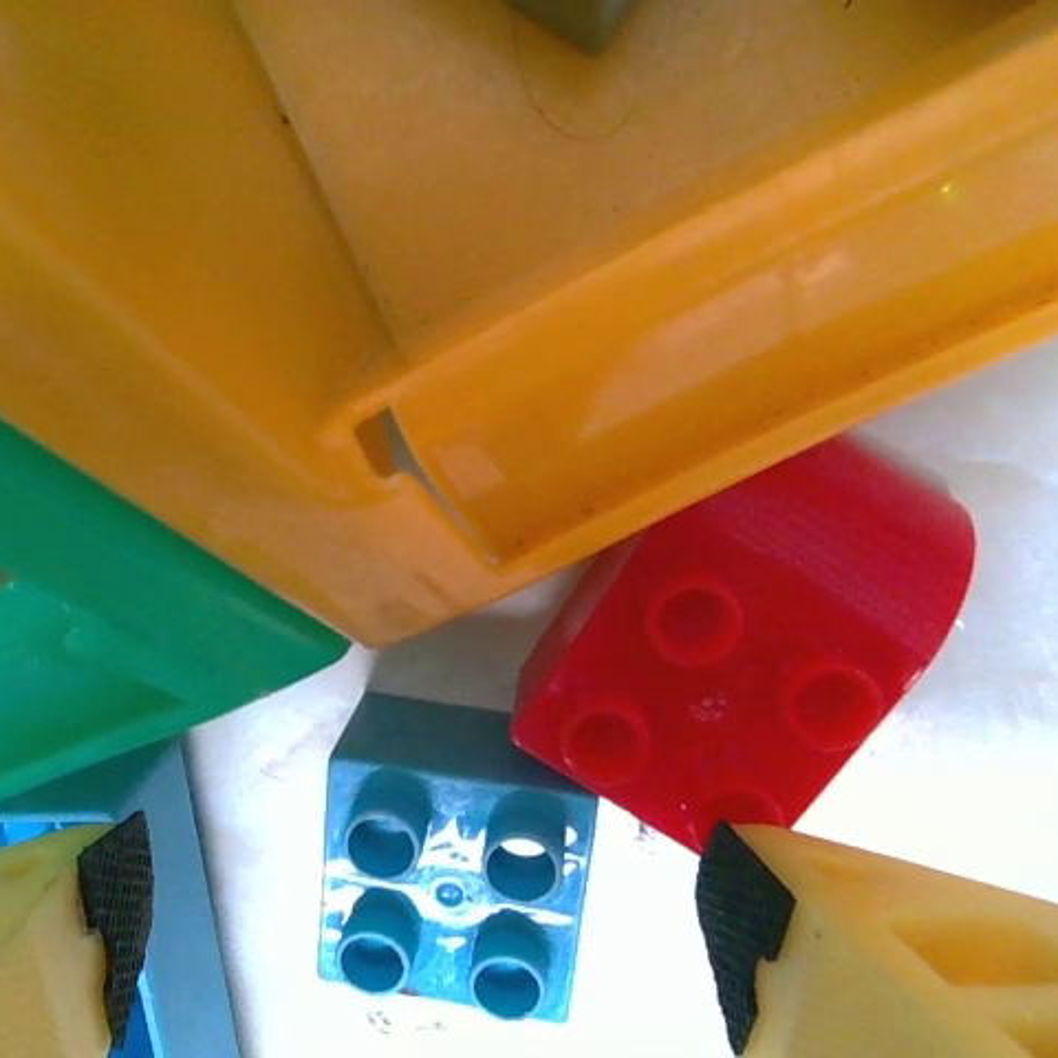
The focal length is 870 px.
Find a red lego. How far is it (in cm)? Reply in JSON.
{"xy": [750, 640], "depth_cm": 9.1}
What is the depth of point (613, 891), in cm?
12.1
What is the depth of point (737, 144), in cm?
9.6
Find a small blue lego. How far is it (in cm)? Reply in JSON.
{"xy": [457, 860], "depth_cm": 10.3}
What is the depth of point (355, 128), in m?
0.103
